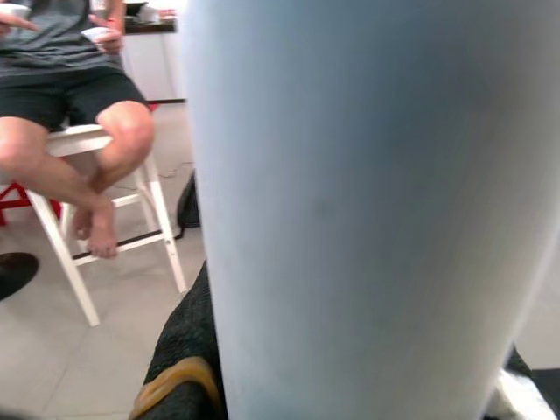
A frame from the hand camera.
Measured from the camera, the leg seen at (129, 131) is 921 mm away.
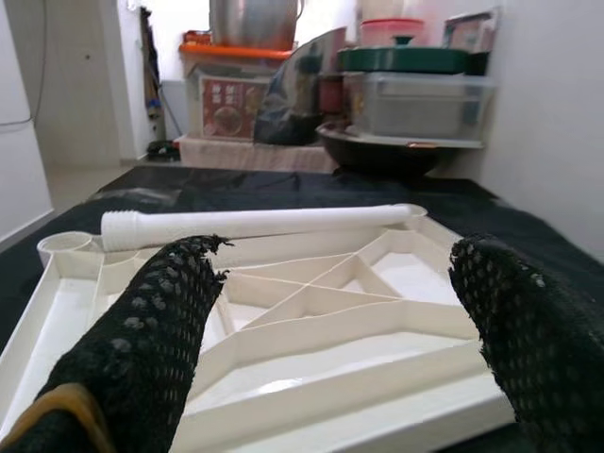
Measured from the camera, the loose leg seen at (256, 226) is 457 mm away.
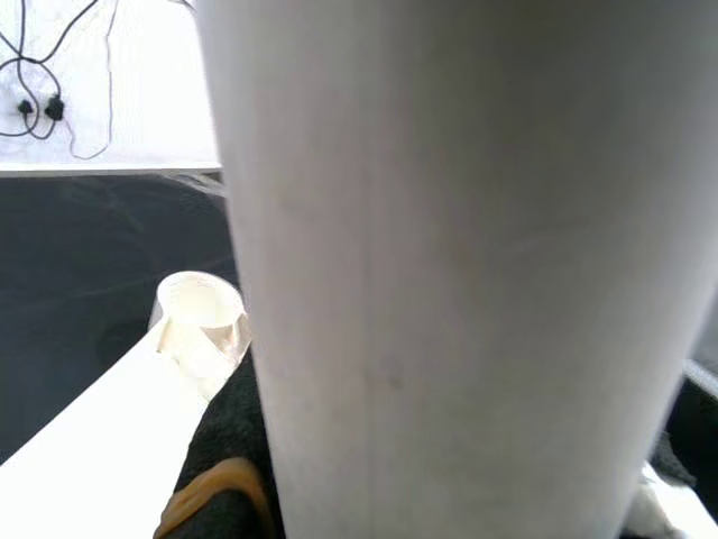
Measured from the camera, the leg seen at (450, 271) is 46 mm away.
